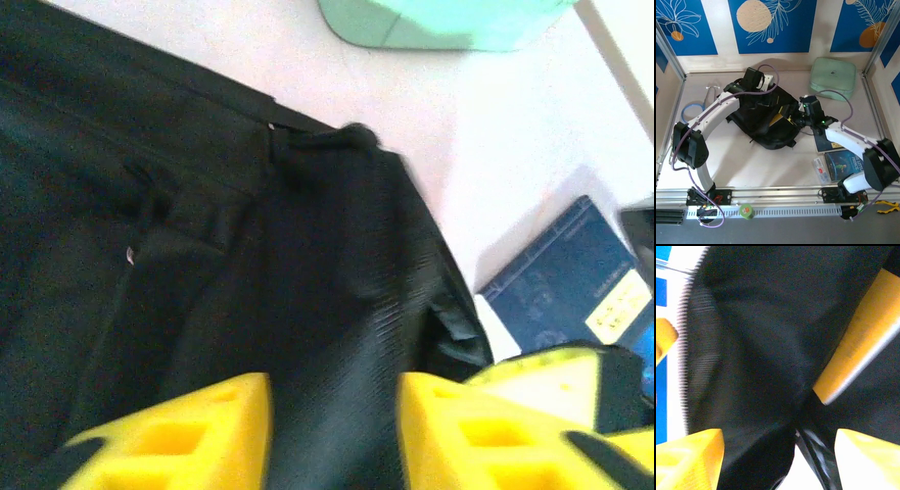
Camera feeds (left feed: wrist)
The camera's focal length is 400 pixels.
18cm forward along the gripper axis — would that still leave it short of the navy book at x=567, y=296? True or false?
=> True
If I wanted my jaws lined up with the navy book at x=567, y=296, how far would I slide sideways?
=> Something like 22cm to the right.
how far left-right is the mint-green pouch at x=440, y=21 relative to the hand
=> That's 9cm to the right.
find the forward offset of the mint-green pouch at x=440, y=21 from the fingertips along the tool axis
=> Looks like 33cm.
